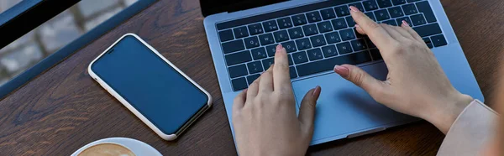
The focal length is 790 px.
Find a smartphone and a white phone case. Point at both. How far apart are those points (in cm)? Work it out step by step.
Smartphone: at (149, 86), depth ≈ 91.2 cm
White phone case: at (136, 111), depth ≈ 89.9 cm
Gap in the image plane ≈ 3.1 cm
Depth gap = 91.2 - 89.9 = 1.3 cm
Straight-line distance = √(gap in the image plane² + depth gap²) = √(3.1² + 1.3²) = 3.4 cm
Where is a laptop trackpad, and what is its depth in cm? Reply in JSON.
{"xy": [346, 106], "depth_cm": 91.2}
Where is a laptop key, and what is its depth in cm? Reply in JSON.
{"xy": [332, 62], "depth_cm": 94.1}
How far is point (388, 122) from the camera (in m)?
0.91
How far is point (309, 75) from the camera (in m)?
0.93
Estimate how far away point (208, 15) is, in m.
0.97
